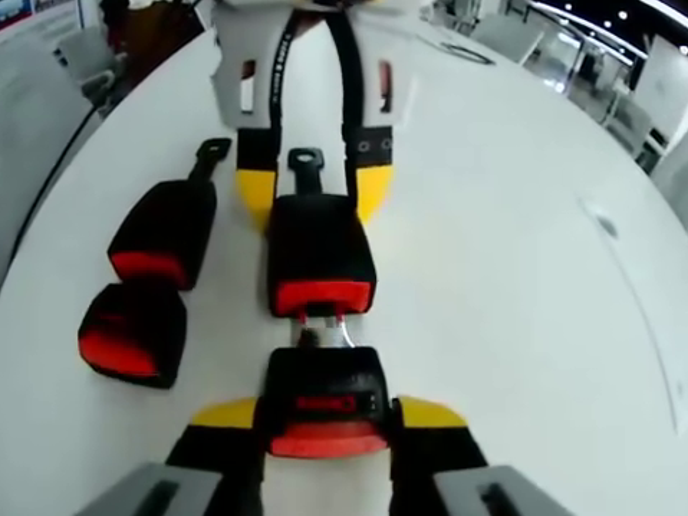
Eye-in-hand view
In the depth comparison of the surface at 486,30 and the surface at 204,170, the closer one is the surface at 204,170.
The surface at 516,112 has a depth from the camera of 17.3 in.
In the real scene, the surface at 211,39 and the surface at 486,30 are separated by 56.9 in, point to point.
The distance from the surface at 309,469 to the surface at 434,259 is 5.6 in.
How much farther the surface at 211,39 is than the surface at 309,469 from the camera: 17.6 in.
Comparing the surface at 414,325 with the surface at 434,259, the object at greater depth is the surface at 434,259.
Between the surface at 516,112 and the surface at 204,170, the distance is 20.3 in.
